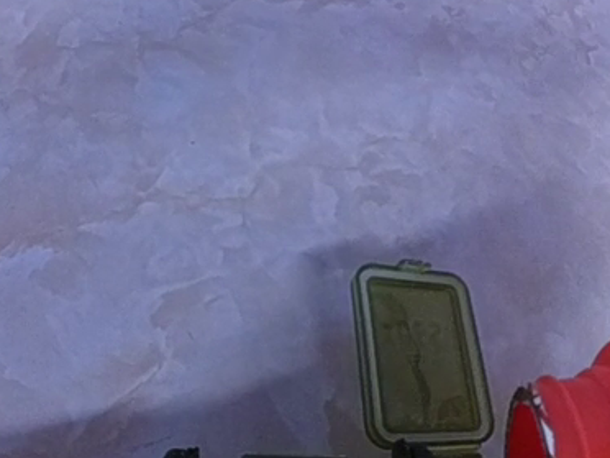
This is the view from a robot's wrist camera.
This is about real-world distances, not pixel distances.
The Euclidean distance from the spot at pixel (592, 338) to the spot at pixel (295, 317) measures 0.095 m.
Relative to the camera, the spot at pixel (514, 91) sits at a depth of 0.214 m.
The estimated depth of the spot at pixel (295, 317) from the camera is 0.135 m.
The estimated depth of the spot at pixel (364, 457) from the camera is 0.122 m.
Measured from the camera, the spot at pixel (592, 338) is 0.161 m away.
